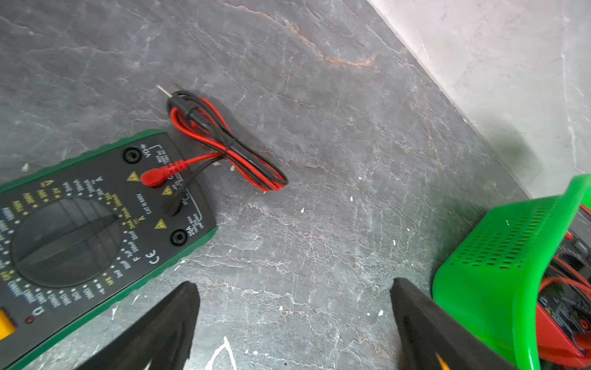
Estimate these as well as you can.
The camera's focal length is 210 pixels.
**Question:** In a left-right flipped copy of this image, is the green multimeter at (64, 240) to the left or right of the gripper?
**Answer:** Right.

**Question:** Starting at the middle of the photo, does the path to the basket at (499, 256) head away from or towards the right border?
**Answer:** Towards.

